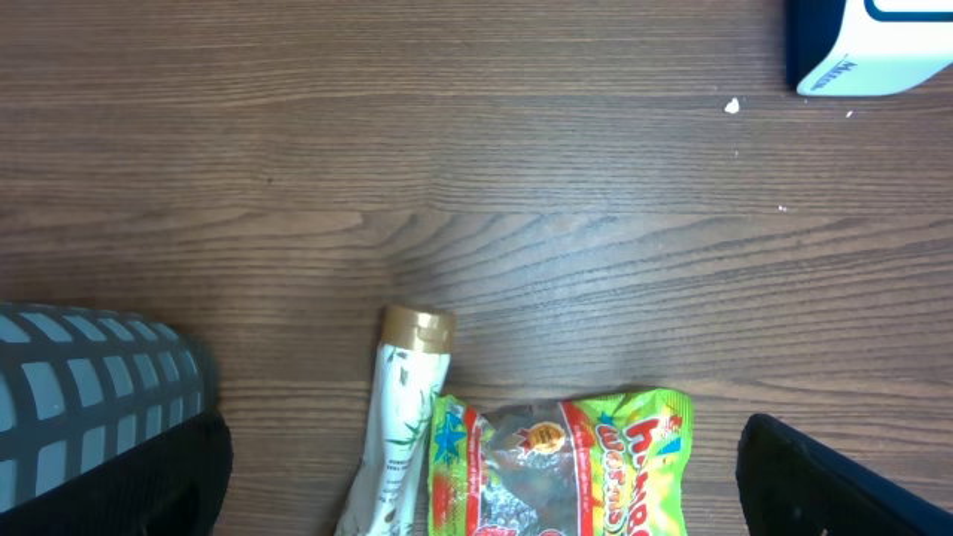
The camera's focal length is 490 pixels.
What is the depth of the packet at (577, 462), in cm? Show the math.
Real span ~ 17.1 cm
Opposite edges: (429, 462), (685, 462)
Span in pixels = 685 - 429 = 256 px
Depth = focal length * real span / span in pixels = 490 * 17.1 / 256 = 32.7 cm
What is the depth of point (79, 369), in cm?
20.8
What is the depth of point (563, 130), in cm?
36.1
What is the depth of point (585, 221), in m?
0.36
